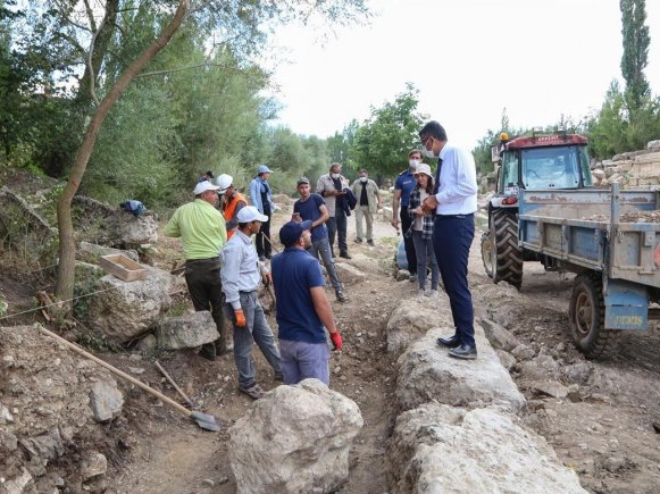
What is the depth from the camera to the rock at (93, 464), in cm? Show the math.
Edges: (93, 451), (93, 478)
True span parallel to the image plane ~ 18.3 cm
Apparent span = 478 - 451 = 27 px
Focal length ~ 550 px
Distance from the camera = focal length * true span / apparent span = 550 * 18.3 / 27 = 372.8 cm
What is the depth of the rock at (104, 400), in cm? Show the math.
Edges: (106, 379), (106, 421)
True span parallel to the image plane ~ 31.2 cm
Apparent span = 421 - 379 = 42 px
Distance from the camera = focal length * true span / apparent span = 550 * 31.2 / 42 = 408.6 cm
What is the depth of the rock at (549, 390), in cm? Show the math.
Edges: (531, 385), (568, 392)
True span parallel to the image plane ~ 29.4 cm
Apparent span = sqrt((568 - 531)**2 + (392 - 385)**2) = 38 px
Distance from the camera = focal length * true span / apparent span = 550 * 29.4 / 38 = 425.5 cm
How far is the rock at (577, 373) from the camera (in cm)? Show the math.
Edges: (561, 372), (592, 372)
True span parallel to the image plane ~ 27.4 cm
Apparent span = 592 - 561 = 31 px
Distance from the camera = focal length * true span / apparent span = 550 * 27.4 / 31 = 486.1 cm
